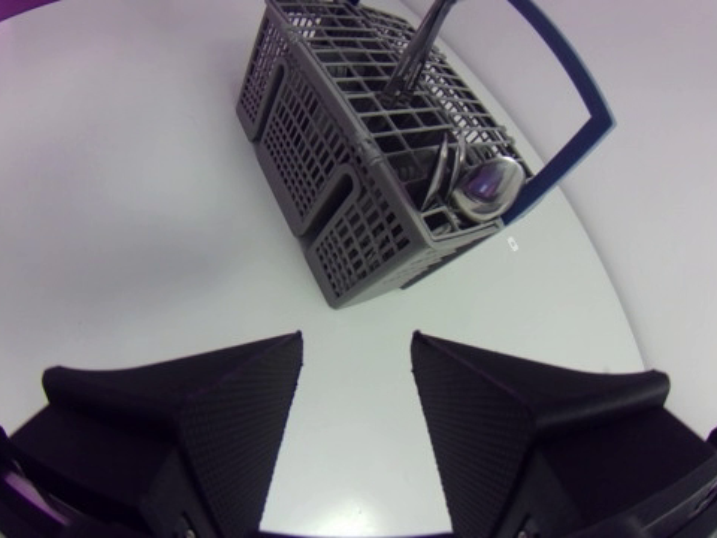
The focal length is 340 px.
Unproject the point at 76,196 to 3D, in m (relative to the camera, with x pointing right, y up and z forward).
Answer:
(-0.211, 0.051, 0.184)

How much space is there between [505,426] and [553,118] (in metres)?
0.63

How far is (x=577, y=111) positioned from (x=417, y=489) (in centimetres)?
61.6

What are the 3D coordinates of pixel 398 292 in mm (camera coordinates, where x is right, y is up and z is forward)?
(33, -19, 281)

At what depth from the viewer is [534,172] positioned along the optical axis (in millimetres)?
505

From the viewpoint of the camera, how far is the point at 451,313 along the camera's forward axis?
0.980 feet

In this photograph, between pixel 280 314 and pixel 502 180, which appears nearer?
pixel 502 180

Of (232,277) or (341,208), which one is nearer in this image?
(341,208)

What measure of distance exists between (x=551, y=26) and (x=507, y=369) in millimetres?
162

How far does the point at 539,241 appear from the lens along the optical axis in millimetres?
423

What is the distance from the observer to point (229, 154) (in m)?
0.26

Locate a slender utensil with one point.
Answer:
(423,36)

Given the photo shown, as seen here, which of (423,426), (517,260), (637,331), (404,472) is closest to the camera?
(404,472)

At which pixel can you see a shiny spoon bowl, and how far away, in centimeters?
[486, 183], 15.6 centimeters

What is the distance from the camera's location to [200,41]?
0.30 m

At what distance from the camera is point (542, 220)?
1.477ft

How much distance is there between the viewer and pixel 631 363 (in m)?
0.45

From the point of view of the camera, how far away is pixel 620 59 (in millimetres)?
357

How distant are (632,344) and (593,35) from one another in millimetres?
571
